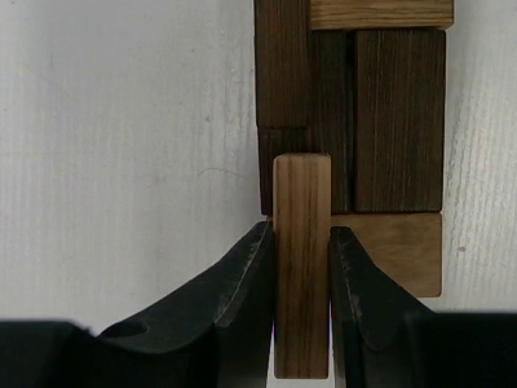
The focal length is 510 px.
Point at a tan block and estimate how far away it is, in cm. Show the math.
Position in the image: (303, 268)
Edges: (301, 154), (301, 378)
Apparent span = 378 - 154 = 224 px
Real span ≈ 5.9 cm
Distance = focal length · real span / apparent span = 510 · 5.9 / 224 = 13.4 cm
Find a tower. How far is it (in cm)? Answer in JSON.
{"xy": [359, 107], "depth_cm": 16.3}
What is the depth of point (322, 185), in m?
0.133
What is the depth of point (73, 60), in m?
0.188
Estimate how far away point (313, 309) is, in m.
0.133
